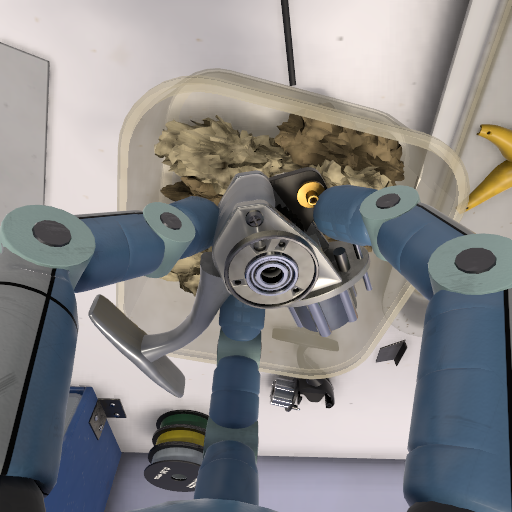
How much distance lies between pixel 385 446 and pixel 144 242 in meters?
0.510

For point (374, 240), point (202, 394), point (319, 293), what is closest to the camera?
point (374, 240)

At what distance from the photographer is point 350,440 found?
47.6 centimetres

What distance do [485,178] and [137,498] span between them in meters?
0.528

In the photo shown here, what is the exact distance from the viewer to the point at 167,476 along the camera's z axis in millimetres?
414

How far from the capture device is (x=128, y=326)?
15.3 cm

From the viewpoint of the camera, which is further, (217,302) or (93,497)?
(93,497)

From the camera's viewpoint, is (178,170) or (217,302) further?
(178,170)

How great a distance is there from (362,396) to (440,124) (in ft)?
1.033

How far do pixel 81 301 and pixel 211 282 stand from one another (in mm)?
251

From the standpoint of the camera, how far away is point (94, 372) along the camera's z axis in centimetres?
39.8

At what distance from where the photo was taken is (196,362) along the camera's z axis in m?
0.384

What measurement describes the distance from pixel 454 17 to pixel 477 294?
20.1 centimetres

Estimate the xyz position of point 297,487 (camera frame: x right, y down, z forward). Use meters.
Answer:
(0.055, 0.306, 0.480)

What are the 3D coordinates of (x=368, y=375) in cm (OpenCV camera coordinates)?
(12.1, 12.9, 39.2)

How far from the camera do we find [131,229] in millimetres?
90

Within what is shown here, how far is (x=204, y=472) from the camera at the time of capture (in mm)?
109

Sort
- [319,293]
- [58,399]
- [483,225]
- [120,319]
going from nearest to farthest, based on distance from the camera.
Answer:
1. [58,399]
2. [319,293]
3. [120,319]
4. [483,225]

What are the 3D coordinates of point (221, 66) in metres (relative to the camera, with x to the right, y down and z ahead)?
(-0.020, -0.112, 0.215)

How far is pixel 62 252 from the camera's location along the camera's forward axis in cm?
7.3

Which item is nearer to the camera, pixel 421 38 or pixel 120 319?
pixel 120 319

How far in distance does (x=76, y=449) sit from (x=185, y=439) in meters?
0.113

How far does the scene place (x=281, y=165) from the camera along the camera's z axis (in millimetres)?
218
